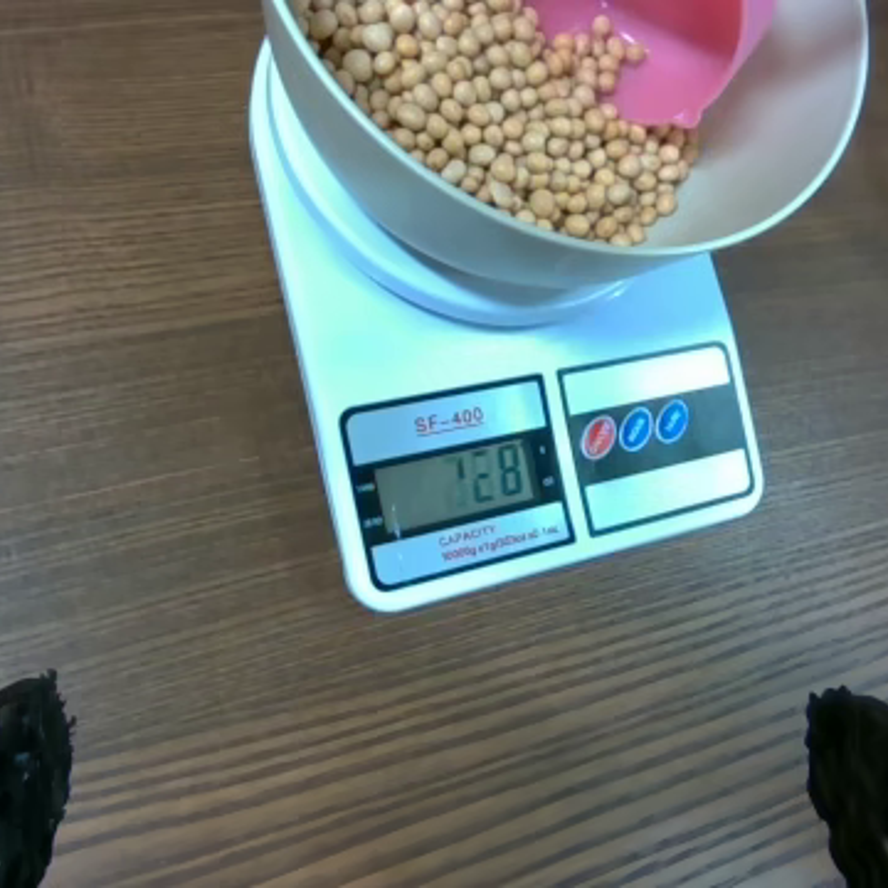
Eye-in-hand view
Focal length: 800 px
Move the end effector until it points at the pink scoop — how far in each direction, sideways and vertical (centimetres)? Answer in JSON. Use signs: + is right and down.
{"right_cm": 6.8, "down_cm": -7.7}
For alignment with the display, what lateral step should the arm take (centimetres)? Answer in JSON. Positive means right.
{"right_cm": -0.5}
Give the straight-line distance between the scale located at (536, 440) and the tool tip. Measure in centimetres. Answer in JSON.
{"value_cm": 16.8}
How should the TCP move, along its own three axes, to reach the bowl located at (778, 127) (centimetres)? Answer in JSON. Count right and down and forward as positive.
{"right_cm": 9.2, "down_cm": -5.4, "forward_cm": 17.6}
